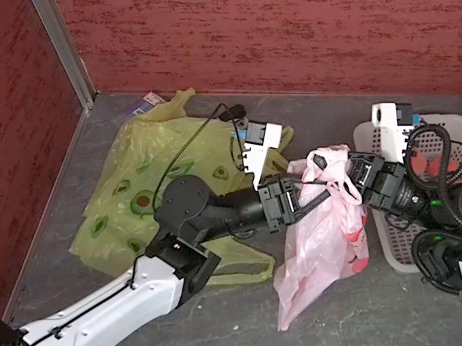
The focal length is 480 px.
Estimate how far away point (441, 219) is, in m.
0.591
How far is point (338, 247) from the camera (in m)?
0.653
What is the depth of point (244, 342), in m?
0.849
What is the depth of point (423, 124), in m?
0.645
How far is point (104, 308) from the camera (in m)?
0.503
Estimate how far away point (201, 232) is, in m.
0.600
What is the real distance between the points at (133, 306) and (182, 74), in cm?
79.0
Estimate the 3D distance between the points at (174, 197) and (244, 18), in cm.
61.7
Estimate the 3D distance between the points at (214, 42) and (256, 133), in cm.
57.0
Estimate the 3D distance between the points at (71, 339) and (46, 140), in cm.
73.6
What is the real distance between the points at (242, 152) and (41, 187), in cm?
65.1
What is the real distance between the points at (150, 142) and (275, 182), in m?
0.499
